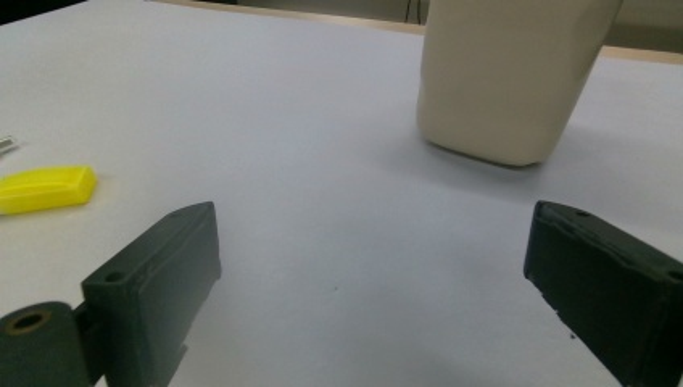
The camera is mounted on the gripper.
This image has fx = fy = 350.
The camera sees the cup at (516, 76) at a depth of 6.6 in.
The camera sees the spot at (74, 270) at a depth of 6.3 in.
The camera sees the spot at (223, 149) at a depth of 8.9 in.
